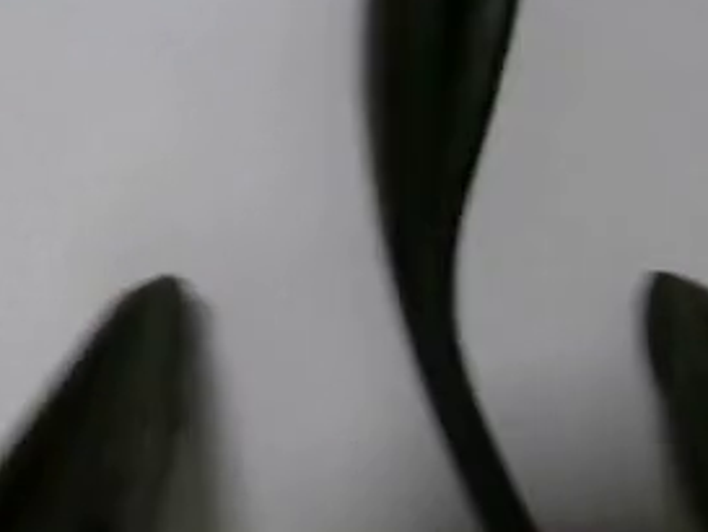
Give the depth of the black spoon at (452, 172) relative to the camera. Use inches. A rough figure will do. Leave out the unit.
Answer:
5
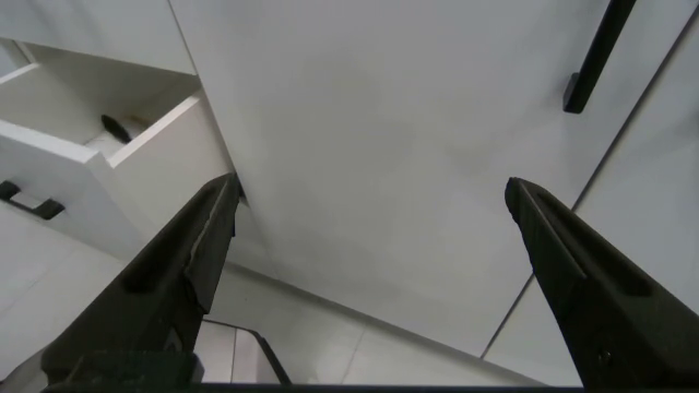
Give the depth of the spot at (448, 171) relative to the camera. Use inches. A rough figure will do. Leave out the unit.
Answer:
14
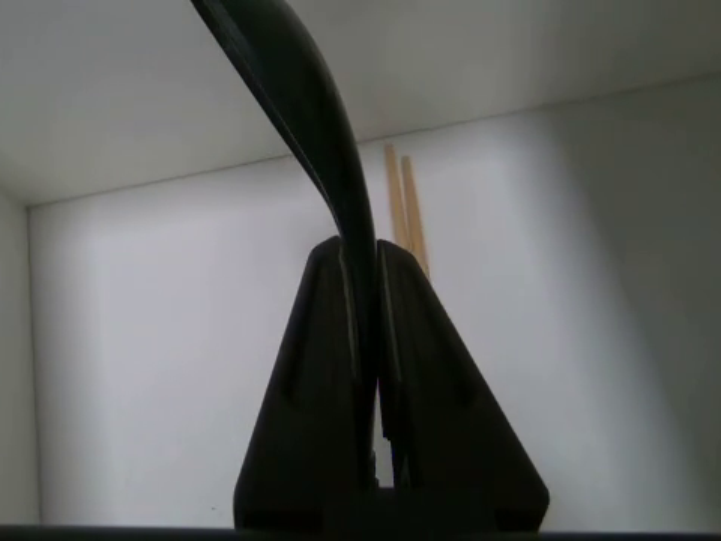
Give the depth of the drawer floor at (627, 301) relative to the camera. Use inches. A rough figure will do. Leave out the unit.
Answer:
9
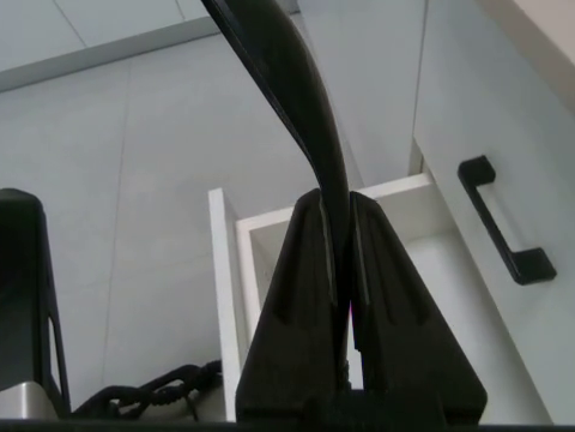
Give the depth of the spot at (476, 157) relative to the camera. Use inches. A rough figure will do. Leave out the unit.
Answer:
11
